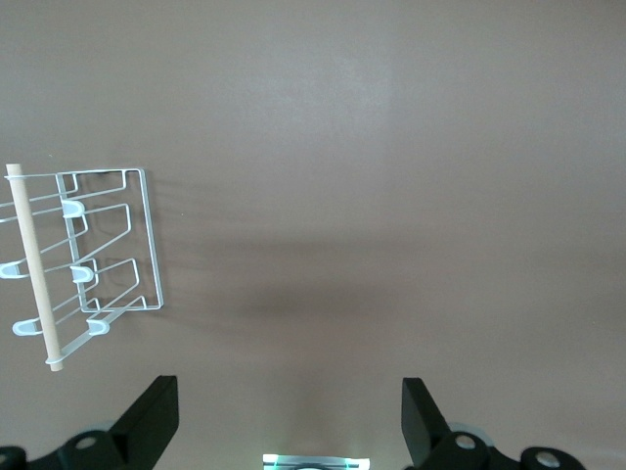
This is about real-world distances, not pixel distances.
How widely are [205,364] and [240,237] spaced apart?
0.241 meters

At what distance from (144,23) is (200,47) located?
0.086 m

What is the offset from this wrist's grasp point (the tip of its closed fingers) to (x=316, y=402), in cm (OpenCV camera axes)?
(1.1, 23.3, 51.8)

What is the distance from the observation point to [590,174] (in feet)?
1.922

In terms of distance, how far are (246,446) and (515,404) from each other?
0.498 metres

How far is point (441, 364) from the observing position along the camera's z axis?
662 millimetres

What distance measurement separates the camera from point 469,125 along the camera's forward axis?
1.877 feet

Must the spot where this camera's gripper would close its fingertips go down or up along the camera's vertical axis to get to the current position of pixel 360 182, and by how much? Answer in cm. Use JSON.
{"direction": "up", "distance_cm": 15.1}

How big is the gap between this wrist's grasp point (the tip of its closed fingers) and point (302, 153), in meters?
0.464

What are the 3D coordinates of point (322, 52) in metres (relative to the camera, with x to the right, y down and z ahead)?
(0.009, -0.273, 0.552)

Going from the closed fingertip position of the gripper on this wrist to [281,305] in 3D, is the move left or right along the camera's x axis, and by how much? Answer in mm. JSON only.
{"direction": "left", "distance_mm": 49}

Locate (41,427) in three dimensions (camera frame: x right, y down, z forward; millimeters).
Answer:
(-510, 349, 700)

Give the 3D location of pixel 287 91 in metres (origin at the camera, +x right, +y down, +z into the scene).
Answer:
(-0.043, -0.220, 0.565)

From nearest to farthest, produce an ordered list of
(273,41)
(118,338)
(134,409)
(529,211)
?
(134,409)
(273,41)
(529,211)
(118,338)

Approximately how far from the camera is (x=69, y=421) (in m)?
0.697

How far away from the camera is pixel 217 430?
0.698 meters

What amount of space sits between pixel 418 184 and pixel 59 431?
2.577 feet

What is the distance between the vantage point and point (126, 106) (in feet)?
1.878

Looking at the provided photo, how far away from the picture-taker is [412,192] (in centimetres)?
59.6

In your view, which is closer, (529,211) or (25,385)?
(529,211)

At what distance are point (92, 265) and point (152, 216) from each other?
0.440 feet

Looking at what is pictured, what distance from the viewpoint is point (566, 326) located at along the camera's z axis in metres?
0.643

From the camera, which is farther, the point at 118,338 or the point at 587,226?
the point at 118,338

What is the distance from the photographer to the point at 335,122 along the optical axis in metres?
0.574

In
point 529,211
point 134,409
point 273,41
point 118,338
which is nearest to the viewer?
point 134,409

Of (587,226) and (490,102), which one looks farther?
(587,226)

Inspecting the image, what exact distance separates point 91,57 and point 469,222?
2.064 feet
